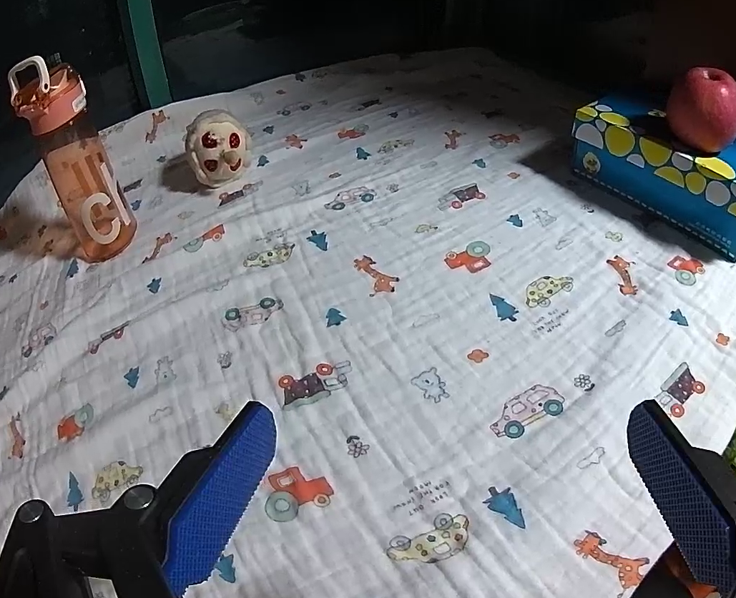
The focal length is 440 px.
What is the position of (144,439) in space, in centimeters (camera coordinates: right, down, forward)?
(-17.0, 10.3, 28.6)

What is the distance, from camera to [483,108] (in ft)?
1.93

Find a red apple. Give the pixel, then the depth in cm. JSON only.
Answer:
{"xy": [706, 109], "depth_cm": 28.1}

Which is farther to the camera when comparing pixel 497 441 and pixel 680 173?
pixel 680 173

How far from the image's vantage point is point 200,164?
467mm

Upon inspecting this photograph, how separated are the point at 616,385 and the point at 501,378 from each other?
84 mm

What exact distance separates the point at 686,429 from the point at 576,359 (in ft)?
0.32

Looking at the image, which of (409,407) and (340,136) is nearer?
(409,407)

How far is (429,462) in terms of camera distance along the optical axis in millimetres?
258

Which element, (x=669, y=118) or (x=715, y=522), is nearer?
(x=715, y=522)

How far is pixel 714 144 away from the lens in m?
0.30

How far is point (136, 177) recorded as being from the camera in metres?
0.55

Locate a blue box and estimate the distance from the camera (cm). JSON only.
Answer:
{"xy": [678, 174], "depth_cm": 32.8}

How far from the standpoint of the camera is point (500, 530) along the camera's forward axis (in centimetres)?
21.9

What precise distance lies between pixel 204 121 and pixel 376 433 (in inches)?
15.27

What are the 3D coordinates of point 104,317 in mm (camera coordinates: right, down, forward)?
(-257, 20, 371)

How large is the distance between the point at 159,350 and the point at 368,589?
0.806 ft

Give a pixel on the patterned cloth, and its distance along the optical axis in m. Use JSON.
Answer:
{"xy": [378, 296], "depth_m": 0.358}

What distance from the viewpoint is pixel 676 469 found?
0.238ft

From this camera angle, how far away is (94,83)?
498mm

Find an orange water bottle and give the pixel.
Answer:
[77,167]

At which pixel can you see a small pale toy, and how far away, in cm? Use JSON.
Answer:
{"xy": [219, 147], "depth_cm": 45.6}
